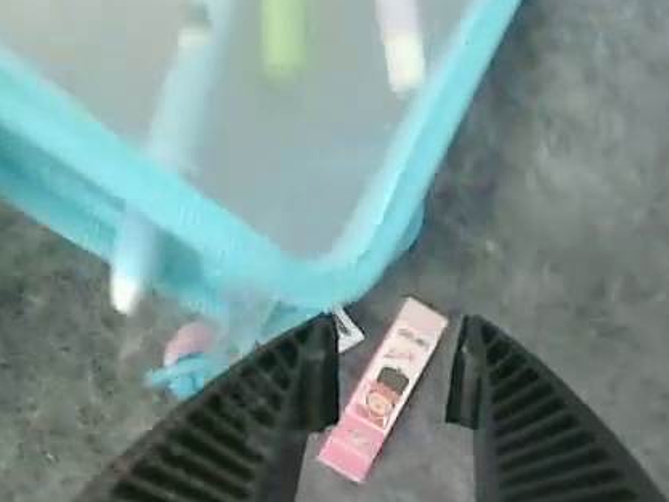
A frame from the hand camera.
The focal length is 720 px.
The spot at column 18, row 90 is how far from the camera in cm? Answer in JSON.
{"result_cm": 14.9}
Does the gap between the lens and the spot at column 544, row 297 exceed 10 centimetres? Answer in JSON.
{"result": true}
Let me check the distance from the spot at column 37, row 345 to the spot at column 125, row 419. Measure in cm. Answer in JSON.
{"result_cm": 3.6}
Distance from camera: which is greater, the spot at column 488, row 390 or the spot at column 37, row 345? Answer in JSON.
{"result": "spot at column 37, row 345"}
